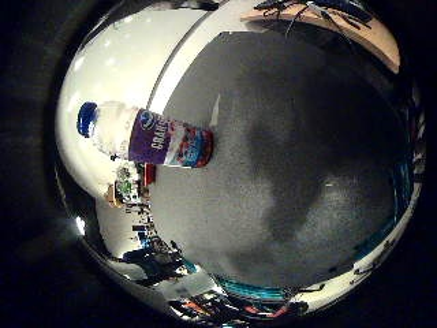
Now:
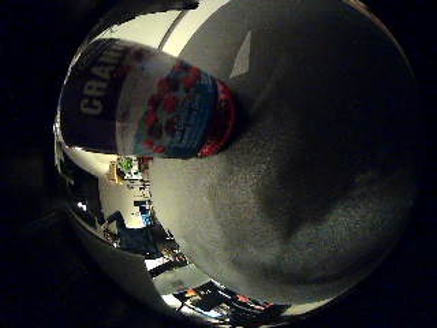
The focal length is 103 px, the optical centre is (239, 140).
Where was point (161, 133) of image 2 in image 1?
[182, 156]
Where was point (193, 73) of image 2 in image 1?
[191, 131]
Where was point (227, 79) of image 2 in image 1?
[209, 126]
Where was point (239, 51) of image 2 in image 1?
[215, 107]
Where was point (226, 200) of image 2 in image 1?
[210, 190]
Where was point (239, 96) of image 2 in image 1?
[214, 137]
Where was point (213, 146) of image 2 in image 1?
[203, 162]
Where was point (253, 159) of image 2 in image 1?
[220, 166]
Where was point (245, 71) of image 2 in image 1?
[216, 123]
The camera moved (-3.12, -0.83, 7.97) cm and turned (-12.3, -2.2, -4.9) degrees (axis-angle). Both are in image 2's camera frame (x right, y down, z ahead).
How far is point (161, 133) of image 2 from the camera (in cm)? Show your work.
Match in image 1: (182, 156)
Lens distortion: too large to triangulate
Depth by eye ≈ 3.8 cm
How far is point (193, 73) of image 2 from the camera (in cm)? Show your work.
Match in image 1: (191, 131)
Lens distortion: too large to triangulate
Depth by eye ≈ 4.6 cm
